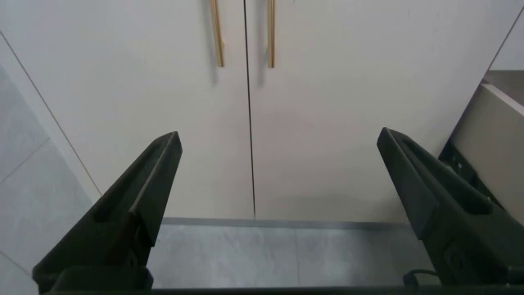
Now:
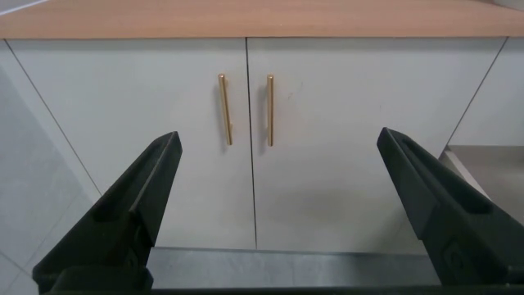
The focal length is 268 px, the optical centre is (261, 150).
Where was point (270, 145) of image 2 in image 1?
[271, 67]
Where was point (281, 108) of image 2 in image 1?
[284, 15]
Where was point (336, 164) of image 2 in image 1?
[349, 100]
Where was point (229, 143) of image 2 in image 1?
[221, 65]
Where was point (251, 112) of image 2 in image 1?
[247, 21]
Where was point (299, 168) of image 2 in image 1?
[305, 106]
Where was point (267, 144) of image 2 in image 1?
[267, 68]
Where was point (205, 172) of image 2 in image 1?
[193, 112]
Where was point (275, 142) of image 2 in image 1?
[276, 64]
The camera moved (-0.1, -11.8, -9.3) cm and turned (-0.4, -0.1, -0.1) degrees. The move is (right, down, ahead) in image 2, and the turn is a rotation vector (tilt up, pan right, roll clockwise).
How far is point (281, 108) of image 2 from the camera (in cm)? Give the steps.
Same point in image 1: (284, 15)
Lens distortion: small
Without the rotation = (284, 15) rotated by (0.4, 0.1, 0.1) degrees = (285, 13)
Shift in y = 13 - 108 = -95 px
Pixels from centre = 13 - 150 = -137 px
Depth = (focal length · move down - pixels from centre · move ahead) / shift = (268 · (-11.8) - (-137) · (-9.3)) / (-95) = (-3162.4 - 1274.1) / (-95) = -4436.5 / (-95) = 46.7 cm
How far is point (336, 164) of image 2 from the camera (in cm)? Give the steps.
Same point in image 1: (349, 100)
Lens distortion: small
Without the rotation = (349, 100) rotated by (0.4, 0.1, 0.1) degrees = (350, 98)
Shift in y = 98 - 164 = -66 px
Pixels from centre = 98 - 150 = -52 px
Depth = (focal length · move down - pixels from centre · move ahead) / shift = (268 · (-11.8) - (-52) · (-9.3)) / (-66) = (-3162.4 - 483.6) / (-66) = -3646 / (-66) = 55.2 cm
